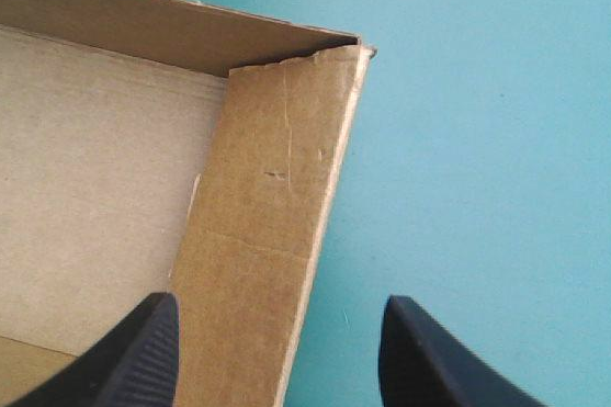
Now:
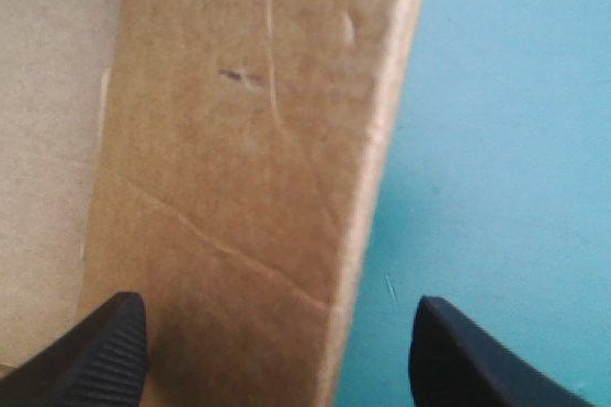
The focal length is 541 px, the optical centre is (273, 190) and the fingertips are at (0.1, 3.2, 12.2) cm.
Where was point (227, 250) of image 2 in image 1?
[263, 249]
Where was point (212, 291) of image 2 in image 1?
[253, 269]
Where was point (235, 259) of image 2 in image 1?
[267, 252]
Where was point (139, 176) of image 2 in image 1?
[214, 225]
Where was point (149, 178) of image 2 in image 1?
[221, 225]
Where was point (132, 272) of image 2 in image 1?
[206, 275]
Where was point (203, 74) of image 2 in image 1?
[256, 174]
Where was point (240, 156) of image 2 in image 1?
[272, 208]
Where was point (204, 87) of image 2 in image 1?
[256, 179]
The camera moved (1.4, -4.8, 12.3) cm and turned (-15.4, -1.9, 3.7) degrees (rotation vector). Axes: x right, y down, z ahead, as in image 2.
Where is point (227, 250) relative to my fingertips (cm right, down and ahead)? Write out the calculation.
Same point in image 1: (263, 249)
Lens distortion: small
Corrected for the turn = (263, 249) rotated by (15.4, 1.9, -3.7) degrees = (280, 103)
Parallax in y = 103 - 250 = -147 px
Pixels from centre = 103 - 190 = -87 px
Depth = (focal length * move down - pixels from centre * move ahead) / parallax = (541 * (-4.8) - (-87) * 12.3) / (-147) = (-2596.8 - (-1070.1)) / (-147) = -1526.7 / (-147) = 10.4 cm
Right of the camera = (x - centre x) * depth / focal length = (227 - 273) * 10.4 / 541 = -0.9 cm
Down from the camera = (y - centre y) * depth / focal length = (250 - 190) * 10.4 / 541 = 1.2 cm
From the fingertips = (right, down, depth) - fingertips = (-0.9, 1.2, 10.4) - (0.1, 3.2, 12.2) = (-1.0, -2.0, -1.8) cm
Would closing now pinch that exact spot? no
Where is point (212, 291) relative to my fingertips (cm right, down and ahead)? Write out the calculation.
Same point in image 1: (253, 269)
Lens distortion: small
Corrected for the turn = (253, 269) rotated by (15.4, 1.9, -3.7) degrees = (271, 123)
Parallax in y = 123 - 291 = -168 px
Pixels from centre = 123 - 190 = -67 px
Depth = (focal length * move down - pixels from centre * move ahead) / parallax = (541 * (-4.8) - (-67) * 12.3) / (-168) = (-2596.8 - (-824.1)) / (-168) = -1772.7 / (-168) = 10.6 cm
Right of the camera = (x - centre x) * depth / focal length = (212 - 273) * 10.6 / 541 = -1.2 cm
Down from the camera = (y - centre y) * depth / focal length = (291 - 190) * 10.6 / 541 = 2.0 cm
From the fingertips = (right, down, depth) - fingertips = (-1.2, 2.0, 10.6) - (0.1, 3.2, 12.2) = (-1.3, -1.2, -1.6) cm
Would closing now pinch that exact spot? maybe
